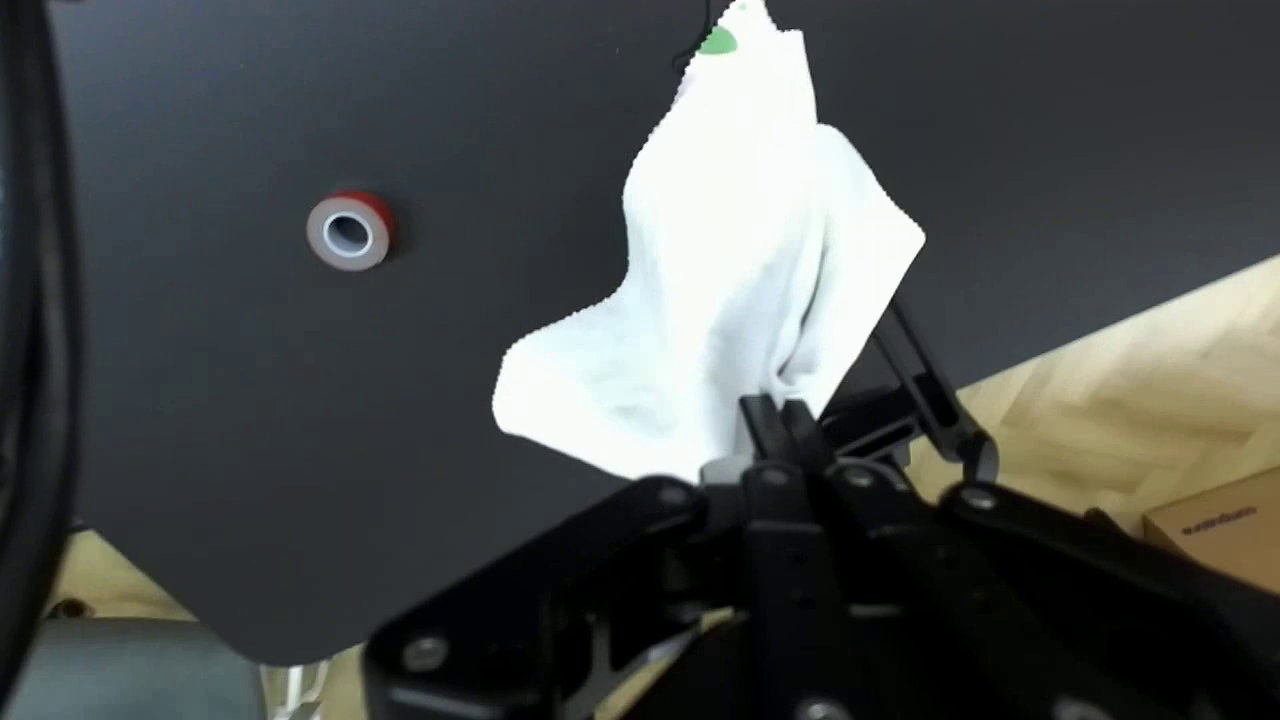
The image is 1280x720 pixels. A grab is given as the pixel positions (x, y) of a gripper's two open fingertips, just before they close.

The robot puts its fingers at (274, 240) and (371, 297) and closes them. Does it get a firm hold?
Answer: No

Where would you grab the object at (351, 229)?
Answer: [[305, 192], [401, 256]]

